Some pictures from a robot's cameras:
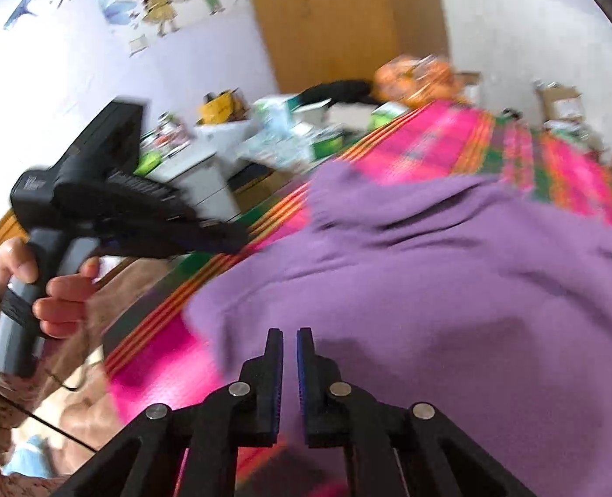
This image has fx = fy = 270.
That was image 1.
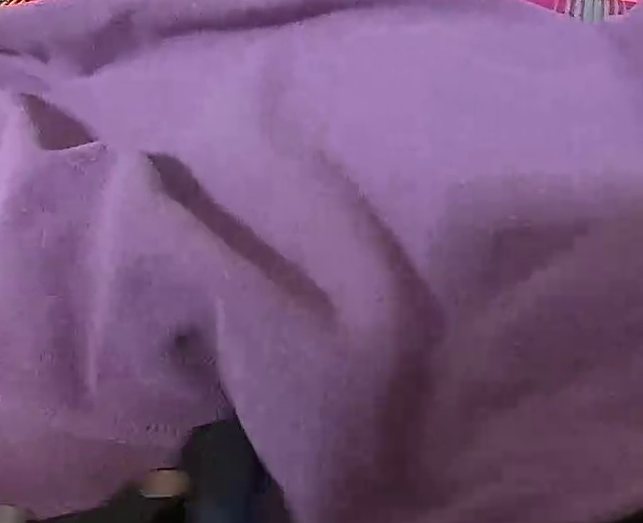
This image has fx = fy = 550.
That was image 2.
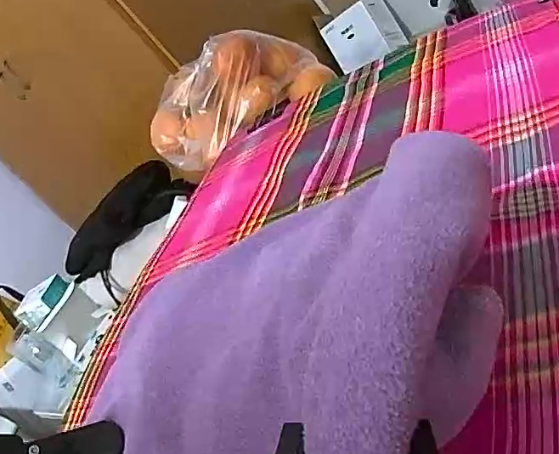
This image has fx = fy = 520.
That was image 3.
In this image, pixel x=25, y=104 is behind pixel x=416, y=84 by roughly 82.2 cm.
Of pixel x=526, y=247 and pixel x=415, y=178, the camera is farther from pixel x=526, y=247.
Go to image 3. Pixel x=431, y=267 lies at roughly 11.0 cm from the camera.
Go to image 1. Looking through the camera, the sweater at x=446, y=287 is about 15.4 cm away.
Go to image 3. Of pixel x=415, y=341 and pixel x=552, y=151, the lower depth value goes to pixel x=415, y=341.
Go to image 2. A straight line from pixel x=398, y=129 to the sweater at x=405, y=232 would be 3.9 cm long.
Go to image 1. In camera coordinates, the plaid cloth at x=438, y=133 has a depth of 34.9 cm.
